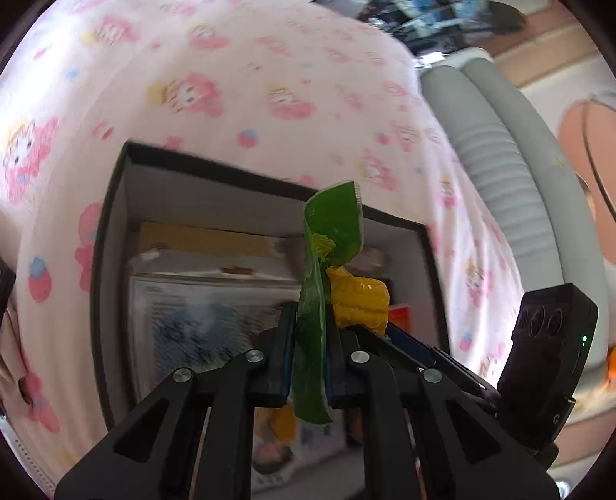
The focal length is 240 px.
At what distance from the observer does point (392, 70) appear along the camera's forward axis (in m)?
0.557

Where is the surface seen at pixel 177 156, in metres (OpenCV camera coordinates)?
(-0.070, -0.052, 0.106)

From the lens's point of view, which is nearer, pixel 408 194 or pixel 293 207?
pixel 293 207

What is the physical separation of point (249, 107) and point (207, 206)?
197 millimetres

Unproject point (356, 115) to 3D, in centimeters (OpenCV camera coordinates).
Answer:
(9.9, -27.6, 41.2)

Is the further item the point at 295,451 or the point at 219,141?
the point at 219,141

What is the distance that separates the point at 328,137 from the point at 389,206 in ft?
0.493

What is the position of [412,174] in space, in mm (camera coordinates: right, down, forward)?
(215, -158, 428)

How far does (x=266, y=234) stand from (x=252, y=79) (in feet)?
0.841

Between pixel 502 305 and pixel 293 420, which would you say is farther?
pixel 502 305

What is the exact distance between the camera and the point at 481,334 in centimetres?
34.6

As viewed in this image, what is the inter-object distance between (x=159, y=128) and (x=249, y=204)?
144 mm

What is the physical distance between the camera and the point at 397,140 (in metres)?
0.445

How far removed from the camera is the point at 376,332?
12.0cm

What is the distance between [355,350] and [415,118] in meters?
0.651

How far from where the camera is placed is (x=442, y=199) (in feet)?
1.456

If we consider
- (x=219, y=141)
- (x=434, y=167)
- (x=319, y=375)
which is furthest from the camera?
(x=434, y=167)

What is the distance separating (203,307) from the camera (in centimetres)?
15.0

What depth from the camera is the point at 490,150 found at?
623 mm

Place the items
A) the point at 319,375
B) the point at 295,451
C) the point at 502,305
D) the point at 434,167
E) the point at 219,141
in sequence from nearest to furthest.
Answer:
the point at 319,375 → the point at 295,451 → the point at 219,141 → the point at 502,305 → the point at 434,167

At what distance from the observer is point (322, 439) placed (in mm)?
164

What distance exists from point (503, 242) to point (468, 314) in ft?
0.821

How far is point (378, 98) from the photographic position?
0.471 meters
